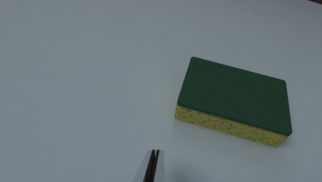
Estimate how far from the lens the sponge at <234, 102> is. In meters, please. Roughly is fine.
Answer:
~0.21 meters
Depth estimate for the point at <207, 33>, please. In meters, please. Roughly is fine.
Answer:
~0.33 meters
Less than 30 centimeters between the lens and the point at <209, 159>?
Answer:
Yes
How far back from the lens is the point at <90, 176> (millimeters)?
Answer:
~191 millimeters
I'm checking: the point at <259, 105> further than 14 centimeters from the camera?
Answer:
Yes
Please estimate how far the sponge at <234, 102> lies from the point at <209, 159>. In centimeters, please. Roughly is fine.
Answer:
~6 centimeters
